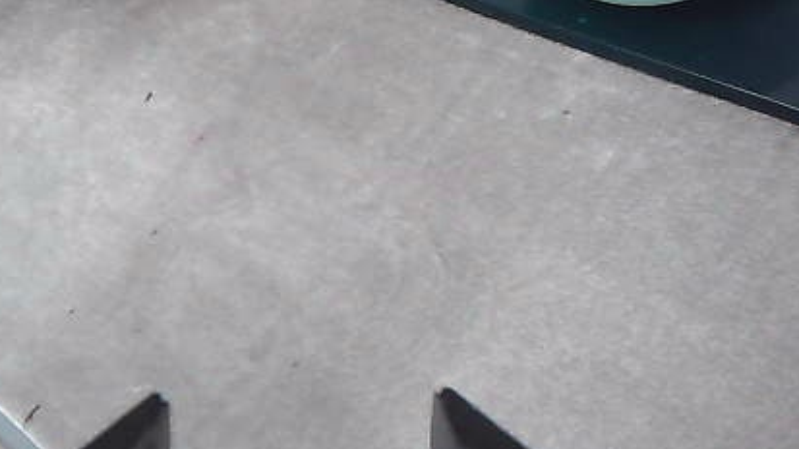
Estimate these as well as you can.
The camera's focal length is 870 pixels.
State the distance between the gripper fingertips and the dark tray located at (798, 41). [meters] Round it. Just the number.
0.28
